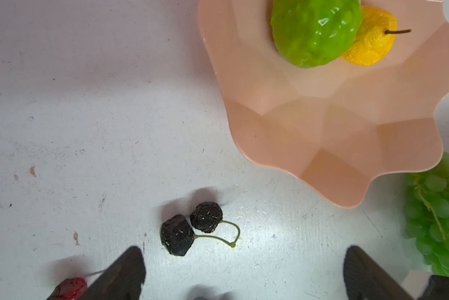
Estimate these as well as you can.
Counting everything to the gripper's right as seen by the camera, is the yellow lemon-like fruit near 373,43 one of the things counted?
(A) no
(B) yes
(B) yes
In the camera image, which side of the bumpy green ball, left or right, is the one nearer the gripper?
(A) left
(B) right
(A) left
